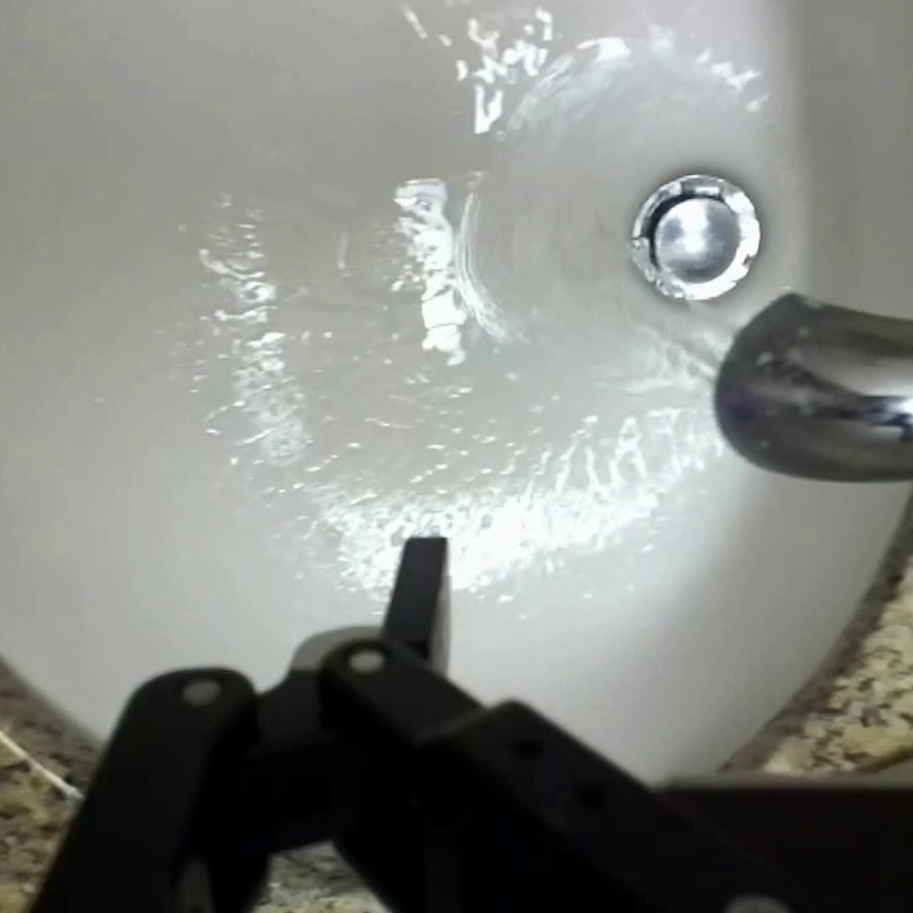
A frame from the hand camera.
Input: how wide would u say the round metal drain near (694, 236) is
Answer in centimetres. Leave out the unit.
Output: 5.5
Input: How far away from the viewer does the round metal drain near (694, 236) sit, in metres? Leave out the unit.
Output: 0.399
